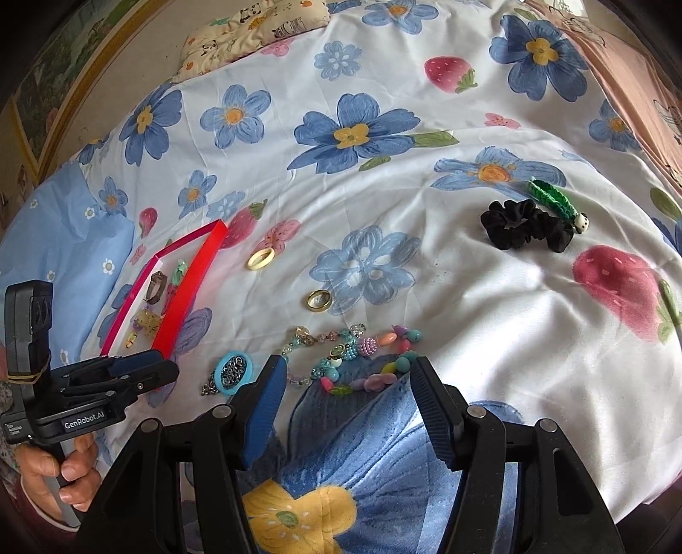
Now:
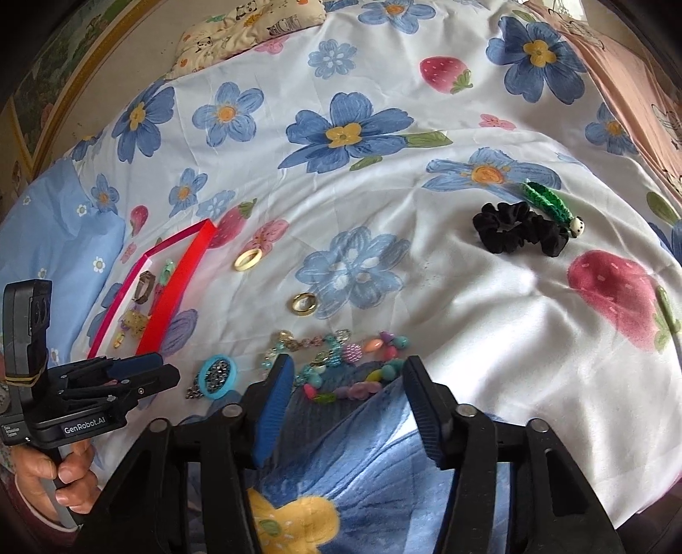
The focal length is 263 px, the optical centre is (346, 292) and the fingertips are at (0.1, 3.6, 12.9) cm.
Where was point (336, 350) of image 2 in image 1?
[351, 344]
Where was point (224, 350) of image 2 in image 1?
[240, 347]
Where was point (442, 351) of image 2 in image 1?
[453, 343]
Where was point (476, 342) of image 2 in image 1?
[485, 334]
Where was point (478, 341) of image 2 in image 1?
[487, 333]
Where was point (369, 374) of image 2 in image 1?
[384, 367]
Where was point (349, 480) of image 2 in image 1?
[367, 469]
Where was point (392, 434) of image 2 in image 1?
[408, 422]
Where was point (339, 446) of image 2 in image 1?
[358, 435]
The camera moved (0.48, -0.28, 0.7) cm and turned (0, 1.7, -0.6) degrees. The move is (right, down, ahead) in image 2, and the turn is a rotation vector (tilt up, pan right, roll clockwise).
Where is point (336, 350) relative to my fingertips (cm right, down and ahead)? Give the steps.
In image 1: (351, 344)
Lens distortion: small
Without the rotation = (351, 344) rotated by (0, -1.7, 0.6) degrees = (343, 344)
Parallax in x = 343 - 336 = 7 px, too small to triangulate
Estimated depth ≈ 17.2 cm
Right of the camera = (x - centre x) * depth / focal length = (336 - 346) * 17.2 / 263 = -0.7 cm
Down from the camera = (y - centre y) * depth / focal length = (350 - 292) * 17.2 / 263 = 3.8 cm
From the fingertips = (right, down, depth) - fingertips = (-0.7, 3.8, 17.2) - (0.1, 3.6, 12.9) = (-0.8, 0.2, 4.3) cm
Between the fingers? no
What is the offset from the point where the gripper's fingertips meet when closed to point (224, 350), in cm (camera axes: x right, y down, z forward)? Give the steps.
In image 1: (240, 347)
Lens distortion: small
Without the rotation = (240, 347) rotated by (0, -1.7, 0.6) degrees = (230, 347)
Parallax in x = 230 - 224 = 6 px, too small to triangulate
Estimated depth ≈ 21.7 cm
Right of the camera ≈ -11.0 cm
Down from the camera ≈ 5.3 cm
From the fingertips = (right, down, depth) - fingertips = (-11.0, 5.3, 21.7) - (0.1, 3.6, 12.9) = (-11.1, 1.7, 8.8) cm
Between the fingers? no
